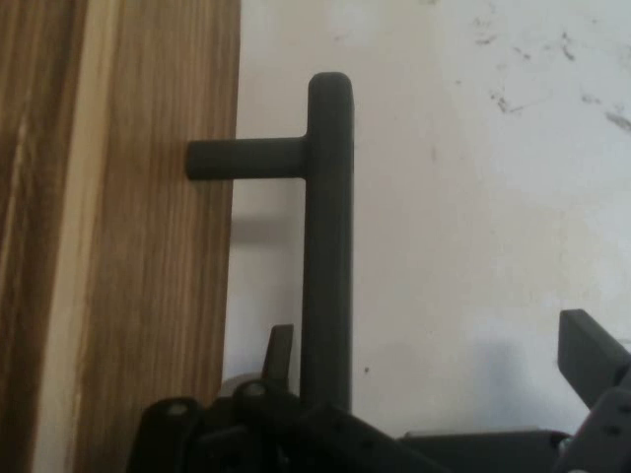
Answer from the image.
Operator: Camera-to-pixel (74, 288) range (millimetres)? A rough figure will do. Number only.
Robot: 138
Operator: Camera-to-pixel (196, 63) range (millimetres)? A rough figure will do. Number only.
Robot: 215
Operator: Camera-to-pixel (184, 409) range (millimetres)? A rough figure will do. Number only.
Robot: 119
Operator: Camera-to-pixel (43, 211) range (millimetres)? A rough figure will do. Number only.
Robot: 135
Operator: Camera-to-pixel (201, 242) range (millimetres)? A rough figure will do. Number only.
Robot: 218
Operator: Camera-to-pixel (303, 316) range (millimetres)? A rough figure will do. Number only.
Robot: 184
Operator: Please determine how far apart pixel (74, 288) and pixel (303, 316) are. Give it in millimetres. A rough figure will do. Number only.
Robot: 70
